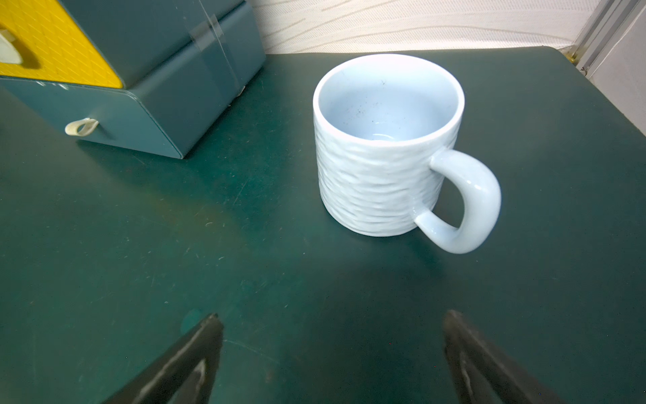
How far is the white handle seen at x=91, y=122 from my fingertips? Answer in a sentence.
The straight-line distance between the gripper tips and the white handle seen at x=91, y=122 is 315 millimeters.

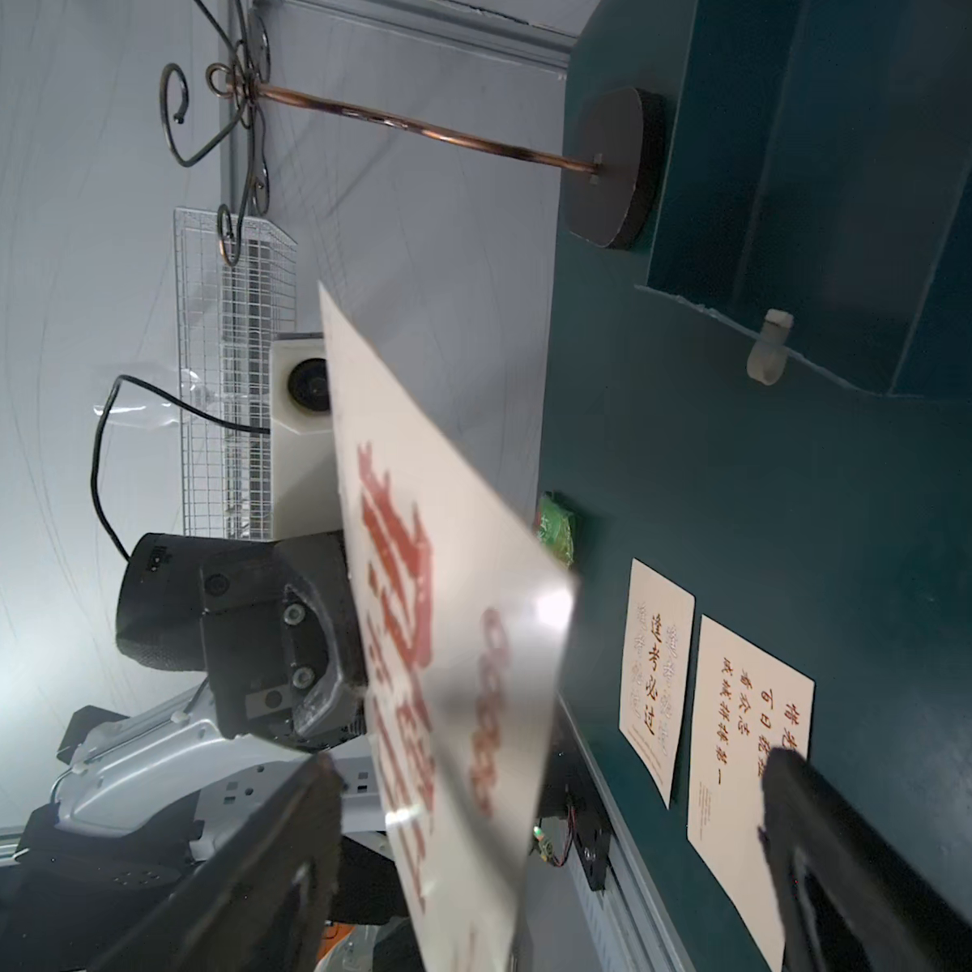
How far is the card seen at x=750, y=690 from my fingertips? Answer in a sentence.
The straight-line distance between the gripper tips and the card seen at x=750, y=690 is 242 millimeters.

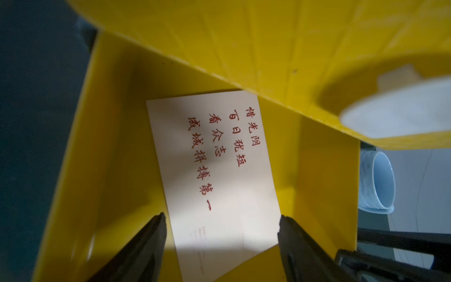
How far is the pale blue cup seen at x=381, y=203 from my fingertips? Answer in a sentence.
The straight-line distance between the gripper tips and the pale blue cup seen at x=381, y=203 is 325 millimeters.

